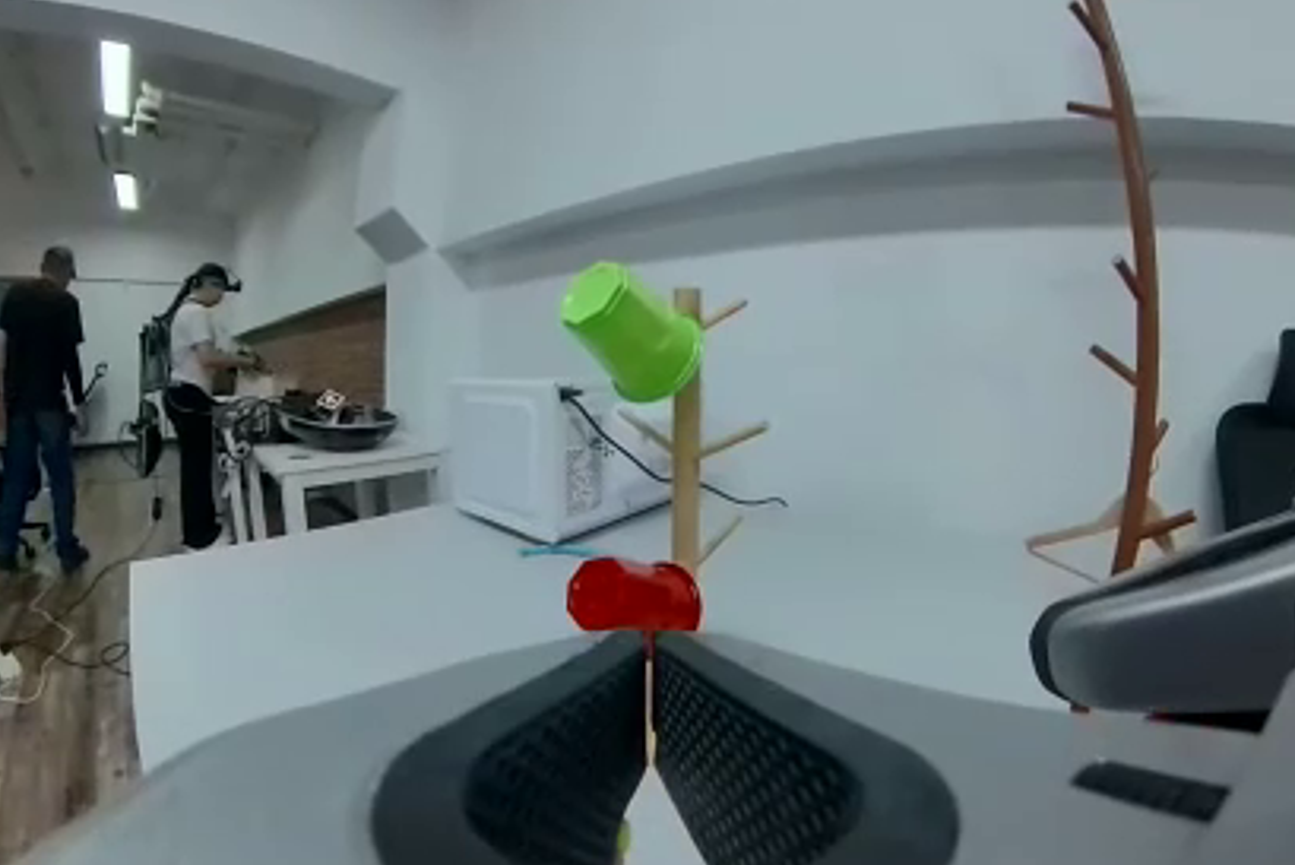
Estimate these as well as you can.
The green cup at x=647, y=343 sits 284 mm from the camera.
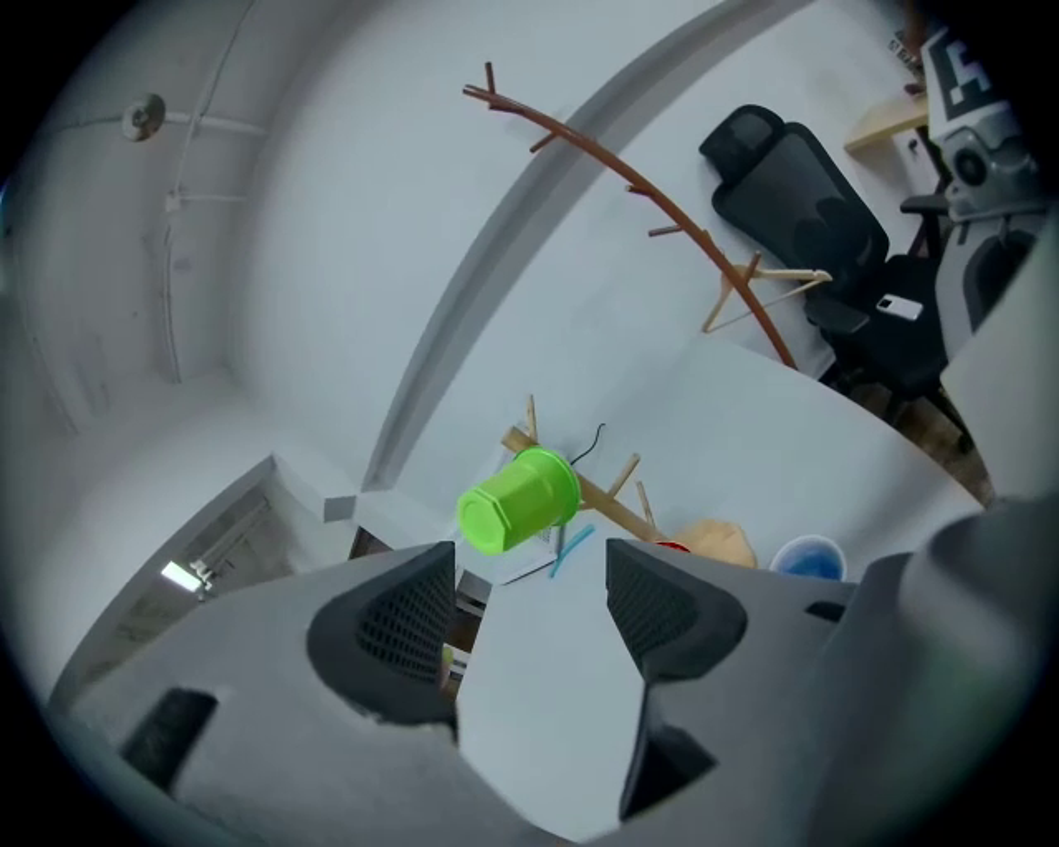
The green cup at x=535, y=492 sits 164 mm from the camera.
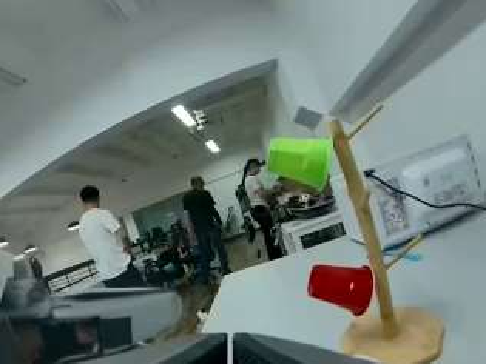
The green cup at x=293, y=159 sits 280 mm from the camera.
